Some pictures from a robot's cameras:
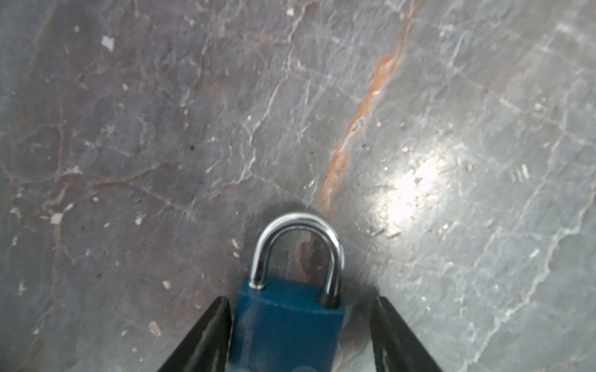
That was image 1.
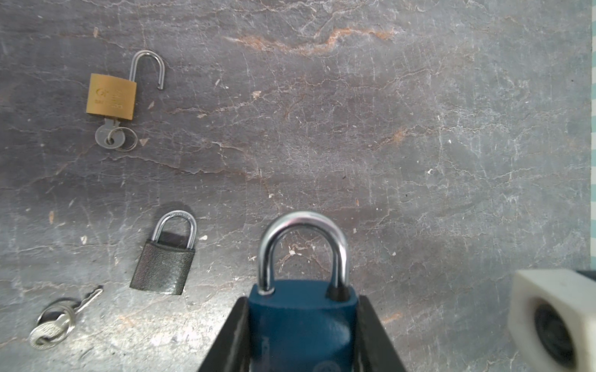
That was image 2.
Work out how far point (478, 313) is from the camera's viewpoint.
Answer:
0.309 meters
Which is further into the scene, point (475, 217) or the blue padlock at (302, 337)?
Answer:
point (475, 217)
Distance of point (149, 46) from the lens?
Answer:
0.174 meters
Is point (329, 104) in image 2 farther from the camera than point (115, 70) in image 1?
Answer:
yes
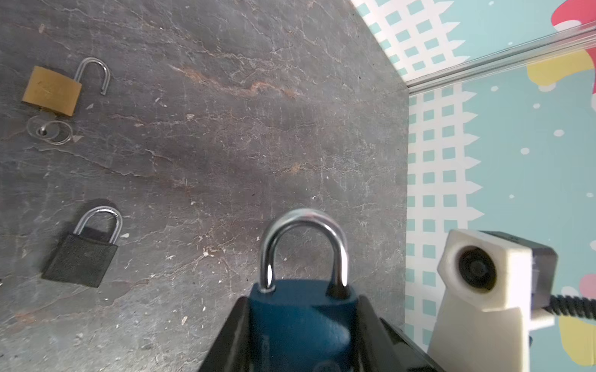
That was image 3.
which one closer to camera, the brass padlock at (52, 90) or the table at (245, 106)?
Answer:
the brass padlock
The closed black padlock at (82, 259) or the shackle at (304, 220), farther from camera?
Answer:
the closed black padlock
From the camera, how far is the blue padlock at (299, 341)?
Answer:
0.083 meters
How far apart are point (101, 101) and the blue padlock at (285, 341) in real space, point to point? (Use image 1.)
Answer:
0.099 meters
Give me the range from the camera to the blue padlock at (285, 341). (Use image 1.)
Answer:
0.086 meters
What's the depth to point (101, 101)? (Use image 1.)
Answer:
0.087 meters
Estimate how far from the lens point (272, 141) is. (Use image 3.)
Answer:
0.323 meters
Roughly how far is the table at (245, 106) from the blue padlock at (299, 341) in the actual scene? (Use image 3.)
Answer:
0.257 meters
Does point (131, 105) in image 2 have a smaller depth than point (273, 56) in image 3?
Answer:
yes
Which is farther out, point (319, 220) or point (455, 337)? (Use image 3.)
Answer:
point (455, 337)
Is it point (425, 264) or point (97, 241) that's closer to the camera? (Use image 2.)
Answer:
point (97, 241)
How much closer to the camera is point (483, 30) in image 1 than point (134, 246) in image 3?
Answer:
0.130 meters
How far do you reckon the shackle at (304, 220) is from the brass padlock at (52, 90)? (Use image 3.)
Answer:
0.199 meters
